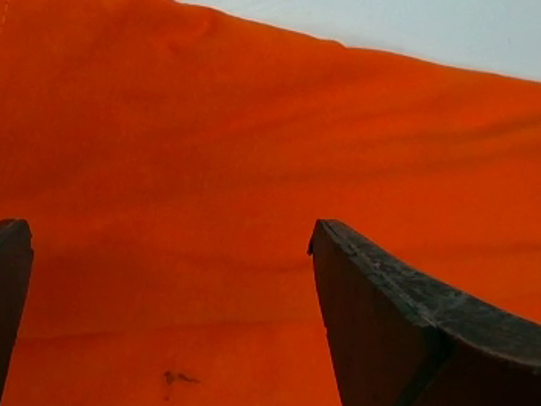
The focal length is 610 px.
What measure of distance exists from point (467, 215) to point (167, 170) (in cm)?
14.7

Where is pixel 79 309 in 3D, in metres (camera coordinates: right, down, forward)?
(-0.068, 0.038, 0.211)

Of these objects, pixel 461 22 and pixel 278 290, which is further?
pixel 461 22

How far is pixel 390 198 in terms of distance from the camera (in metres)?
0.274

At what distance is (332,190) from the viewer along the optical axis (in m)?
0.260

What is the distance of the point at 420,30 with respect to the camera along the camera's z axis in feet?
0.924

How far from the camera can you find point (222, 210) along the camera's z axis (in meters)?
0.236

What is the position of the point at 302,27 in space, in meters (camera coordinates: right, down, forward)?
(0.013, -0.074, 0.252)

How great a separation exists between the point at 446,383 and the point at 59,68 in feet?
0.544

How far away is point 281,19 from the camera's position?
0.247 m

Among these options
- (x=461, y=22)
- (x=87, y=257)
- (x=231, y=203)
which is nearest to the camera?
(x=87, y=257)

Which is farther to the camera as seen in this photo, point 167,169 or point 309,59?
point 309,59

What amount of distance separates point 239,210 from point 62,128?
0.248 feet

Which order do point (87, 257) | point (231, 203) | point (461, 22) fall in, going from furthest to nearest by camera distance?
point (461, 22) → point (231, 203) → point (87, 257)

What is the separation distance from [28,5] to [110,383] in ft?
0.448

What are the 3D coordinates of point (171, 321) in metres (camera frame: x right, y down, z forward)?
(-0.037, 0.045, 0.228)

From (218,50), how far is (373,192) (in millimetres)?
93

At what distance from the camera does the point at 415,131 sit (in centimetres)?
27.8

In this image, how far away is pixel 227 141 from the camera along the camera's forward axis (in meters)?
0.236

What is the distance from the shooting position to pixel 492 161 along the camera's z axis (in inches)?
11.77

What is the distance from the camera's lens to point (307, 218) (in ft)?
0.834

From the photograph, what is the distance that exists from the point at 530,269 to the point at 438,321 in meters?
0.246

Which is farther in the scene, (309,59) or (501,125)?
(501,125)
